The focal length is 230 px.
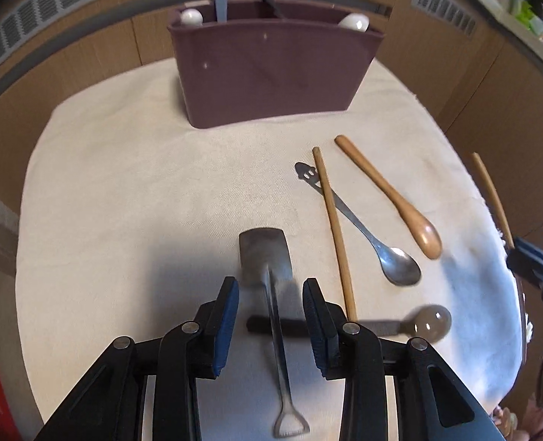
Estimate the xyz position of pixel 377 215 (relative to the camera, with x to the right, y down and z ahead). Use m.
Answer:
(0.087, -0.004, 0.177)

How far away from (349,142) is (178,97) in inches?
7.40

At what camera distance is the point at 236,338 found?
129 millimetres

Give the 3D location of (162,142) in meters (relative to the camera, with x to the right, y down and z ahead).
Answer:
(-0.100, -0.072, 0.188)

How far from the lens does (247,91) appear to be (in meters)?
0.175

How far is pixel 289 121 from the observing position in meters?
0.214

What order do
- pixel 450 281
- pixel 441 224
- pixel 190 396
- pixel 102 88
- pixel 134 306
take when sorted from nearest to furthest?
pixel 190 396
pixel 134 306
pixel 450 281
pixel 441 224
pixel 102 88

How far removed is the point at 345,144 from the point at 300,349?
0.175 metres

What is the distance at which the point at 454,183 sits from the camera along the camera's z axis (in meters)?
0.195

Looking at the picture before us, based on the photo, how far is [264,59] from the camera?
0.149 meters

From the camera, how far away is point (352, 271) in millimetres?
155

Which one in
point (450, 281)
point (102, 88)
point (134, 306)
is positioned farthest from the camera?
point (102, 88)

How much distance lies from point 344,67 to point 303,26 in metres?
0.064

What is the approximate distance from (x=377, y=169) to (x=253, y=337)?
0.177 m

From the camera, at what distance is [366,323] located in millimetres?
139

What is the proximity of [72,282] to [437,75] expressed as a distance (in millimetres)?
815

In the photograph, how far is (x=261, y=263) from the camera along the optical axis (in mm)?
152

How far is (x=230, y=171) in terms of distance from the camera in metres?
0.181

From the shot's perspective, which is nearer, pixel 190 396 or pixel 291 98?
pixel 190 396

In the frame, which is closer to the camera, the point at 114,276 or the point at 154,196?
the point at 114,276

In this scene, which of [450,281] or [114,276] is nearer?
[114,276]

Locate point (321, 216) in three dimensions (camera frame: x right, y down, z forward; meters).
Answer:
(0.037, -0.003, 0.171)

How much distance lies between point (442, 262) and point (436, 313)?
0.047m
